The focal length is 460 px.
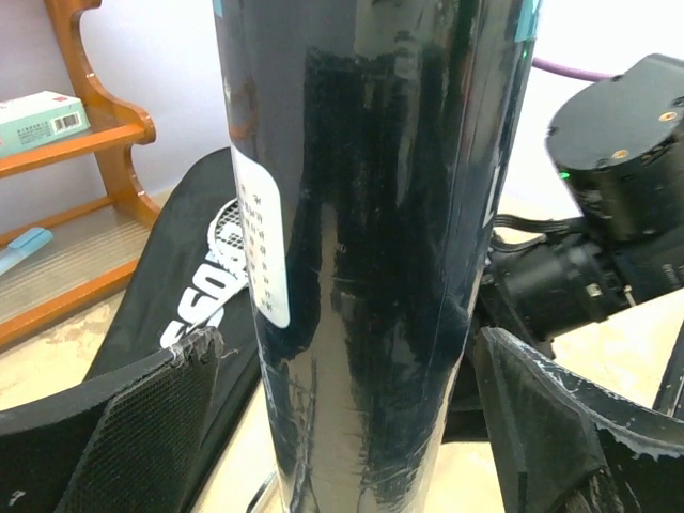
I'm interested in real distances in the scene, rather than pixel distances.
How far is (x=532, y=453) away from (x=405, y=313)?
0.044 metres

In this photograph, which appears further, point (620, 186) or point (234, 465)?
point (234, 465)

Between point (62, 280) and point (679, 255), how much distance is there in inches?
23.41

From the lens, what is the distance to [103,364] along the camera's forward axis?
444mm

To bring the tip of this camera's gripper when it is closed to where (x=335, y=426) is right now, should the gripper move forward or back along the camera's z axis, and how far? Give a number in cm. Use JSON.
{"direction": "back", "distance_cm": 1.9}

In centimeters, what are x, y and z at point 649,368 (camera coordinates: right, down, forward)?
(31.8, 11.6, 44.5)

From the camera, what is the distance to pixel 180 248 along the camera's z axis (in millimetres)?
555

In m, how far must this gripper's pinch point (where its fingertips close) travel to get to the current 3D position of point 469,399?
0.138

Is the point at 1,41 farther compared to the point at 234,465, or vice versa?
the point at 1,41

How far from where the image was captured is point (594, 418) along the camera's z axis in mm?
76

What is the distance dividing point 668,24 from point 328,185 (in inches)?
26.49

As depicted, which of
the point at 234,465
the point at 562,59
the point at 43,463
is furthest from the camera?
the point at 562,59

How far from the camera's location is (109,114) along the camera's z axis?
1.841ft

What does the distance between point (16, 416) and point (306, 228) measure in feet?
0.193

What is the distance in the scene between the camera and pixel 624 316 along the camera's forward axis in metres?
0.507

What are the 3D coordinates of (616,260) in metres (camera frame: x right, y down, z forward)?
(0.134, 0.002, 0.212)

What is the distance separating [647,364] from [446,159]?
0.489 meters

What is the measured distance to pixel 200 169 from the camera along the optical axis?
2.241 feet

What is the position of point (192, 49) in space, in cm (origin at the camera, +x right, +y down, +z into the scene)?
(-21.7, -30.3, 69.4)

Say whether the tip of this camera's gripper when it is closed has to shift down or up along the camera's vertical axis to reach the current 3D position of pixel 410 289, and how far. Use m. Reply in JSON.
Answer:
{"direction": "up", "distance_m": 0.019}

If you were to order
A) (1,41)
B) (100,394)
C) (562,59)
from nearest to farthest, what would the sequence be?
1. (100,394)
2. (1,41)
3. (562,59)

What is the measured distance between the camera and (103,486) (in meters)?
0.085

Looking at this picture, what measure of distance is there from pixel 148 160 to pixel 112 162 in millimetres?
94

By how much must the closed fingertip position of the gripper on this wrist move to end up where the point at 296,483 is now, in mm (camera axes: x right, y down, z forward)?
(-20, 50, 7)

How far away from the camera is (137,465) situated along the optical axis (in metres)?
0.096

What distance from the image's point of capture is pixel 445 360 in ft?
0.405
